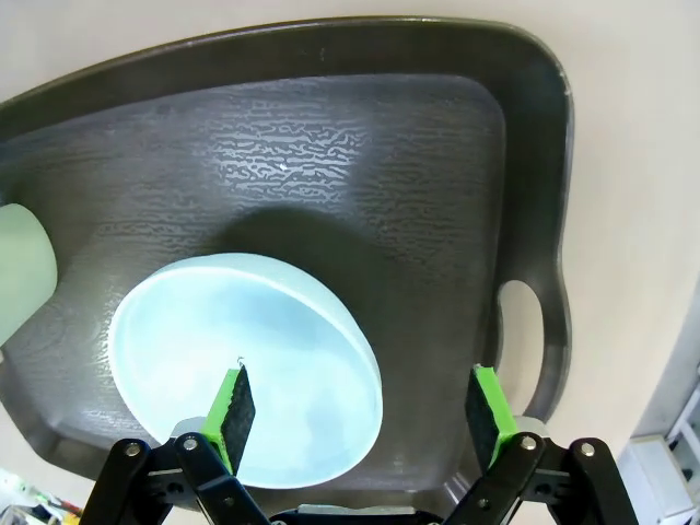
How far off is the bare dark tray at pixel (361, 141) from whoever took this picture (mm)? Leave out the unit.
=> 150
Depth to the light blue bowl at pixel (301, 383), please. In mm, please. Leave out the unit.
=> 162
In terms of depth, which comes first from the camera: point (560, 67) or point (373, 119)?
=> point (560, 67)
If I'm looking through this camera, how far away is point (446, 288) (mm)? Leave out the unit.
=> 176
